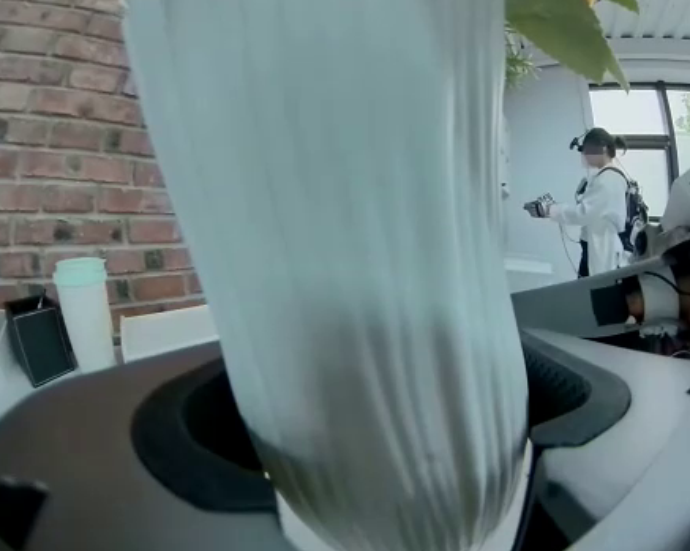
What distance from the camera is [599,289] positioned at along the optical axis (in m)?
0.09

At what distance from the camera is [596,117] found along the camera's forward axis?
1284 mm

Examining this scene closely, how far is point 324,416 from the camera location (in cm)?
8.4

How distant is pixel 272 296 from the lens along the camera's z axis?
0.08 metres

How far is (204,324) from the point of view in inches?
17.25

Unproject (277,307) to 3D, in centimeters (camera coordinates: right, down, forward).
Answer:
(-2.2, 1.0, 7.9)

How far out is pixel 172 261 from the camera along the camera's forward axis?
0.51 metres

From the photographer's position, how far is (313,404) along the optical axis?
83 millimetres

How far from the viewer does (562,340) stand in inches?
3.43

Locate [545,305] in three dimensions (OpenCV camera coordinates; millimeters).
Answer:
(117, 24, 113)

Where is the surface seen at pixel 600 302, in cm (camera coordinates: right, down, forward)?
(13.7, 2.3, 8.8)

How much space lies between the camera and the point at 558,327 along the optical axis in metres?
0.10
